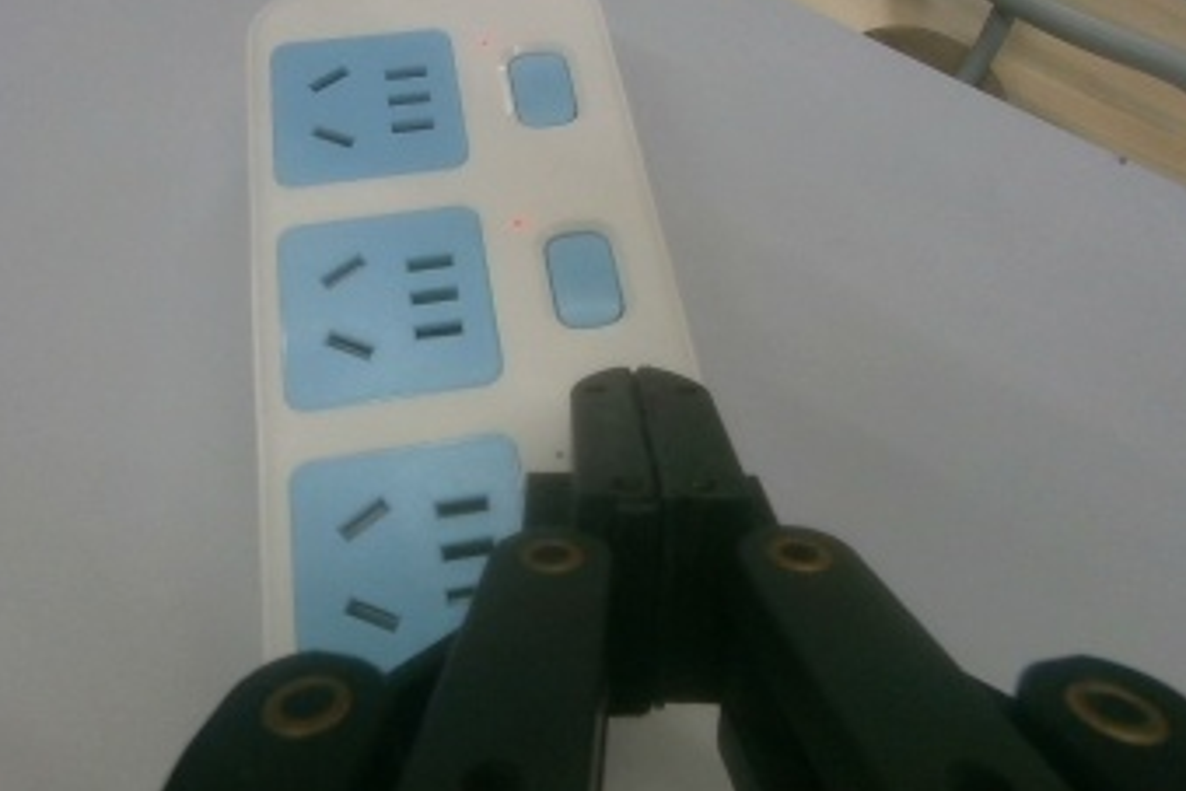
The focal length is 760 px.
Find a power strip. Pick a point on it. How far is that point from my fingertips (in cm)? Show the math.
Where the fingertips would meet: pixel (625, 425), depth ≈ 11.2 cm
Power strip: pixel (467, 281), depth ≈ 12.7 cm
Forward = object depth - fingertip depth = 12.7 - 11.2 = 1.5 cm
Right of the fingertips ≈ -2.5 cm
Down from the fingertips ≈ -2.3 cm
Straight-line distance = sqrt(forward^2 + right^2 + down^2) = sqrt(1.5^2 + (-2.5)^2 + (-2.3)^2) = 3.7 cm
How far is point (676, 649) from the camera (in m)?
0.080
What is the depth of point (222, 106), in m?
0.176
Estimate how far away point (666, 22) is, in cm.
19.2
